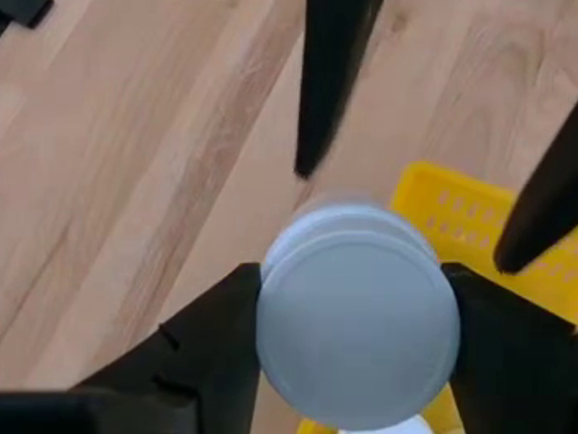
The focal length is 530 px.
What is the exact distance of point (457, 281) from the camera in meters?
0.095

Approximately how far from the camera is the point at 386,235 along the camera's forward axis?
92 mm

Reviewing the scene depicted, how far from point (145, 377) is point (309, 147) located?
6.9cm

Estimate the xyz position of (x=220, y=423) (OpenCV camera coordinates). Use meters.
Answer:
(-0.009, 0.027, 0.072)

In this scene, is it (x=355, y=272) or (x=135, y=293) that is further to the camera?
(x=135, y=293)

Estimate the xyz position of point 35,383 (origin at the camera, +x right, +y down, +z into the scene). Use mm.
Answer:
(-130, 85, 276)

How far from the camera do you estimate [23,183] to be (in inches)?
12.20

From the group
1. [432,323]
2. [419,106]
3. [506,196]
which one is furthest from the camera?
[419,106]

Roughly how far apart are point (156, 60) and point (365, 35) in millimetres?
248

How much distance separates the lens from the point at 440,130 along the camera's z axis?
0.979 feet

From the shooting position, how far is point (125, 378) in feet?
0.202

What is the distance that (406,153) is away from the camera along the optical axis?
0.969 ft

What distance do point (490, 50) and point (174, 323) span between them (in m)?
0.292

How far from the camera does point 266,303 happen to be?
0.306 feet

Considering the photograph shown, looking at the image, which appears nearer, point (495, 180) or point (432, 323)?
point (432, 323)

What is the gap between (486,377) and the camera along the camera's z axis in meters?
0.081

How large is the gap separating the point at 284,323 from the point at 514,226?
2.37 inches

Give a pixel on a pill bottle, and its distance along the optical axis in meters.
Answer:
(360, 313), 0.092 meters
